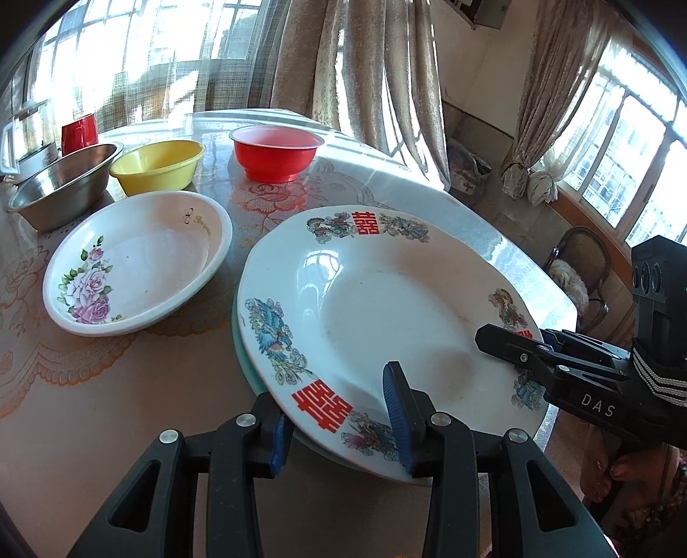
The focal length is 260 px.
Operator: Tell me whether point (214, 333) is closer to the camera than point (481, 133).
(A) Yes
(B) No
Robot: (A) Yes
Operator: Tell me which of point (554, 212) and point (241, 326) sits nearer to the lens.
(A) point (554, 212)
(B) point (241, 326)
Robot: (B) point (241, 326)
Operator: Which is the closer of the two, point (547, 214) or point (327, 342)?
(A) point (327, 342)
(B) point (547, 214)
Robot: (A) point (327, 342)
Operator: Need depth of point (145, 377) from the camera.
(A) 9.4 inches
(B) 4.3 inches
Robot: (B) 4.3 inches
